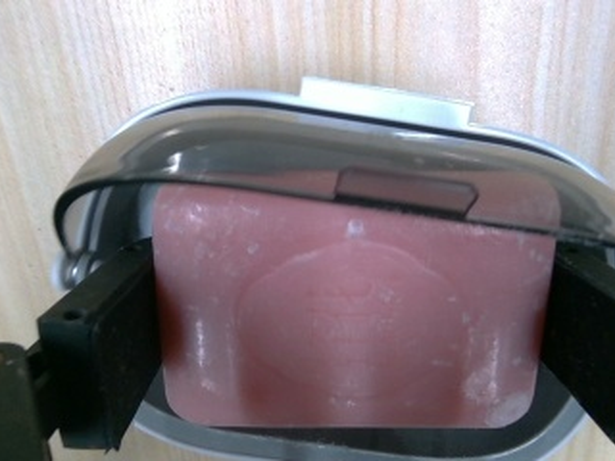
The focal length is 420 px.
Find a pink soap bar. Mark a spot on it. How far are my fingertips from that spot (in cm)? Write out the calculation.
Where the fingertips would meet: at (341, 254), depth ≈ 11.2 cm
Pink soap bar: at (352, 314), depth ≈ 6.9 cm
Ahead = object depth − fingertip depth = 6.9 − 11.2 = -4.3 cm
Right of the fingertips ≈ -0.2 cm
Down from the fingertips ≈ 0.7 cm
Straight-line distance = √(ahead² + right² + down²) = √((-4.3)² + (-0.2)² + 0.7²) = 4.4 cm
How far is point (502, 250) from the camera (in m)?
0.069
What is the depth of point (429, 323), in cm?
7.0
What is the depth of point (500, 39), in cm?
11.7
